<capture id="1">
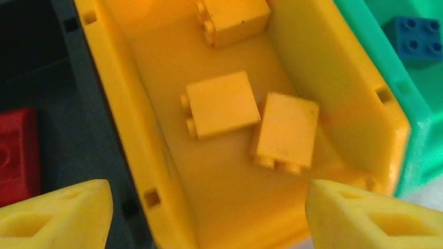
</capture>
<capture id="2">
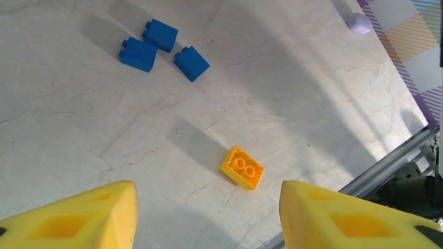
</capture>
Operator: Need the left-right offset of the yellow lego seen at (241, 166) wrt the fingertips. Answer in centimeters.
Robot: 4.3 cm to the right, approximately.
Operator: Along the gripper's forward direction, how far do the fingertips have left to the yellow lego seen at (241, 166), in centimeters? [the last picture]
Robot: Looks like 21.8 cm.
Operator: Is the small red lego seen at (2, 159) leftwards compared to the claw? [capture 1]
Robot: yes
